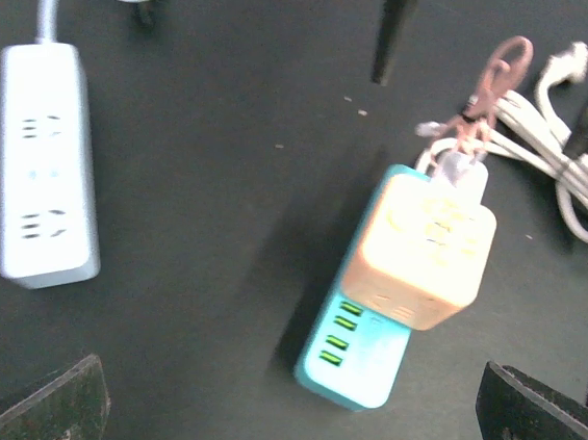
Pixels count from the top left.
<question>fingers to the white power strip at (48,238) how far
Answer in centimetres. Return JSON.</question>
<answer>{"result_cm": 19.6}</answer>
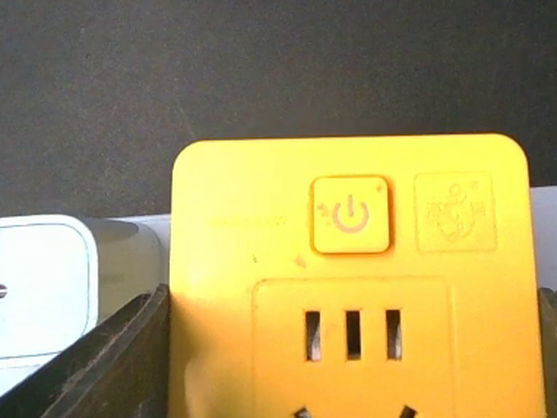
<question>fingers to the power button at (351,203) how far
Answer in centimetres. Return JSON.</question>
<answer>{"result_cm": 2.1}</answer>
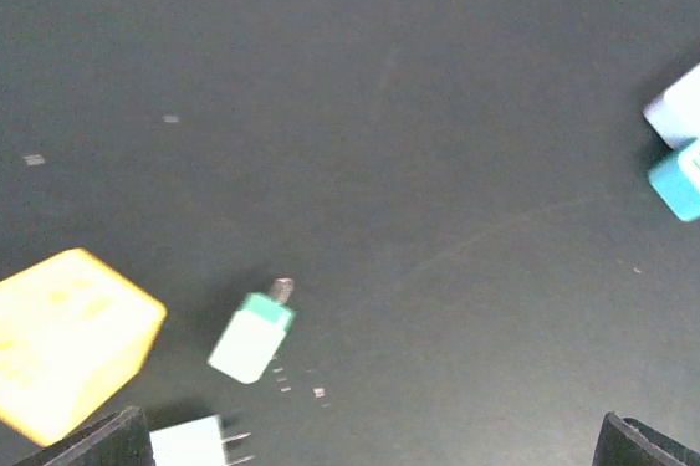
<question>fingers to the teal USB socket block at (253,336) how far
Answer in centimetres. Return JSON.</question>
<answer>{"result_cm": 18.1}</answer>
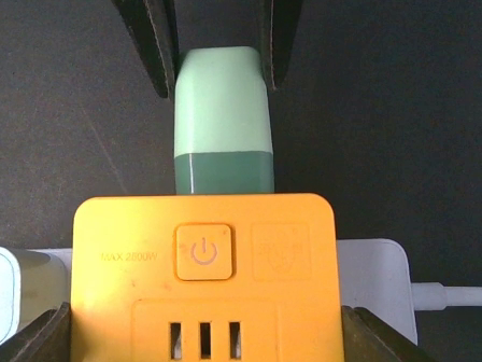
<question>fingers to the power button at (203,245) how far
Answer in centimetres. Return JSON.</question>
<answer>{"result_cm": 2.0}</answer>
